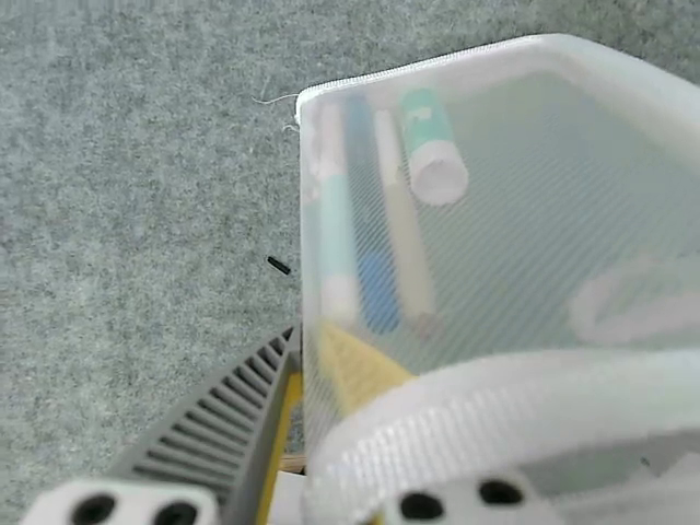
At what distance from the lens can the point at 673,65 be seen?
0.252m

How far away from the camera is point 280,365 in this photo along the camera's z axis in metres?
0.117

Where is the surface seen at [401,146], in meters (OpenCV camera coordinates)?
(0.027, -0.046, 0.205)

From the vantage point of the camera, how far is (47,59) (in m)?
0.228

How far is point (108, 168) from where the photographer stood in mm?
237

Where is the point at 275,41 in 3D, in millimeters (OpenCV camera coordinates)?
(-29, -102, 234)

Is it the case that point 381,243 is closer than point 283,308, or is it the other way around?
point 381,243

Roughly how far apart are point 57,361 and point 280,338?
17.5 cm

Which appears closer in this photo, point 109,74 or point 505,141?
point 505,141

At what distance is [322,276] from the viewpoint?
0.159 meters

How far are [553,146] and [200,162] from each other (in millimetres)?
157

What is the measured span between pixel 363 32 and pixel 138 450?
0.210 metres

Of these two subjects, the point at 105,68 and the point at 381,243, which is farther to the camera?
the point at 105,68

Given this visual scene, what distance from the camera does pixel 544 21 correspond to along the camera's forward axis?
0.243 metres

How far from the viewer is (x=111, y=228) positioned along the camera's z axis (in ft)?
0.791

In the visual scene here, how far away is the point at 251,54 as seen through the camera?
234mm

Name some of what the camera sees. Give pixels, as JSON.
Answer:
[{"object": "translucent pouch", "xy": [525, 219]}, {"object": "capped glue stick", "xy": [428, 147]}]

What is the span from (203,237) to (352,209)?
0.096 m
